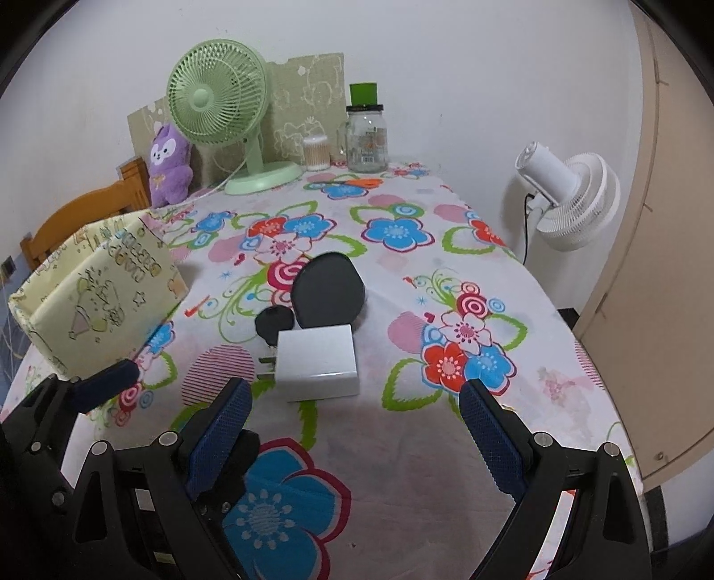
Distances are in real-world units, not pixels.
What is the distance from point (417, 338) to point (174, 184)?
0.63m

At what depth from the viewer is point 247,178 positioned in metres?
0.48

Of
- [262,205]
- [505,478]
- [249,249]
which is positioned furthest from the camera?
[262,205]

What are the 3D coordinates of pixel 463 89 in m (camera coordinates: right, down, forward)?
(0.264, -0.524, 0.473)

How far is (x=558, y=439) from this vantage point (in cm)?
11.7

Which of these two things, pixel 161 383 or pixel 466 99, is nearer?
pixel 161 383

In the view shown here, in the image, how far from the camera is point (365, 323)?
0.20 metres

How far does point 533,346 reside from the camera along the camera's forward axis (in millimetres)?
171

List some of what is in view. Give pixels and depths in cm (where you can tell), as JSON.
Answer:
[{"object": "cotton swab jar", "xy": [317, 152], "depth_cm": 51.8}, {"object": "purple plush", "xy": [169, 163], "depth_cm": 46.3}, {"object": "wooden chair", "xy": [85, 214]}, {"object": "black key", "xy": [272, 323], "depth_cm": 20.2}, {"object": "white floor fan", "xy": [570, 196], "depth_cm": 45.4}, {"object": "green desk fan", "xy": [219, 95], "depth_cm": 30.5}]

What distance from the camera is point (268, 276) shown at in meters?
0.25

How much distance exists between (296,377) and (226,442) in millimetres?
62

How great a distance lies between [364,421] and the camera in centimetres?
14.4

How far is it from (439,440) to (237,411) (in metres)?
0.10

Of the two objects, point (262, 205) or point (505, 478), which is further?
point (262, 205)

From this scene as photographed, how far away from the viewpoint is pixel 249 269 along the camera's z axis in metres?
0.27

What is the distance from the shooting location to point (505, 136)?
54.8cm

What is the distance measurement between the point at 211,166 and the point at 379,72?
1.552 ft

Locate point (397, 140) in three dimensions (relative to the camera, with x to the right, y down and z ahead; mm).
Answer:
(103, -400, 574)
